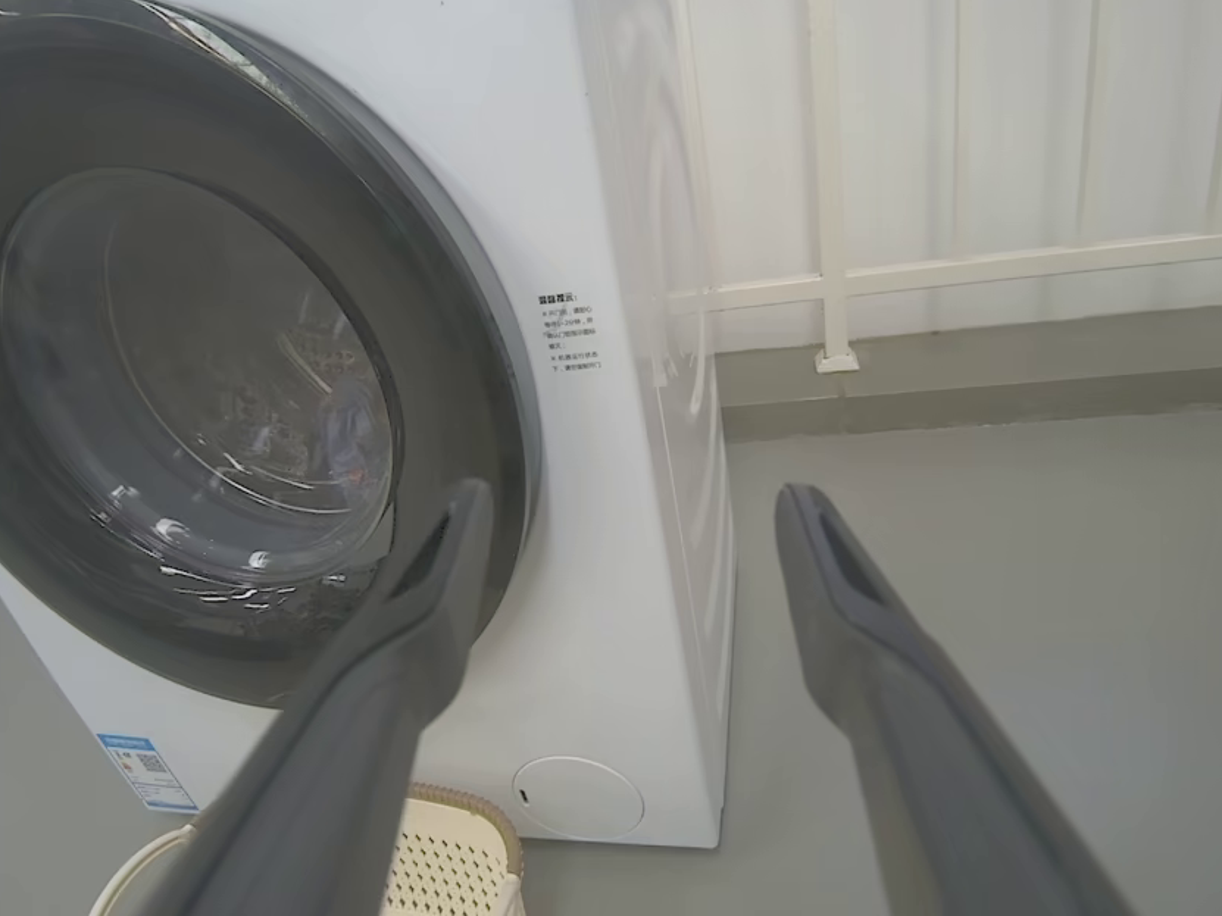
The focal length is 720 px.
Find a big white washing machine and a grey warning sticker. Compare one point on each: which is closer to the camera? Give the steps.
Big white washing machine: pixel (205, 124), depth ≈ 35.7 cm
Grey warning sticker: pixel (571, 333), depth ≈ 39.3 cm
Comparison: 35.7 < 39.3
Closer to the camera: big white washing machine
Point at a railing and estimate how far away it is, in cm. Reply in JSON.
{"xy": [831, 285], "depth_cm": 112.3}
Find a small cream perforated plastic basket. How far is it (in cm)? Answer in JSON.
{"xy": [459, 844], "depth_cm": 51.7}
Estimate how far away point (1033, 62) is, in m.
0.996
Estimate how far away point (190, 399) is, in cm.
54.9
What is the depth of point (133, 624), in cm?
51.5
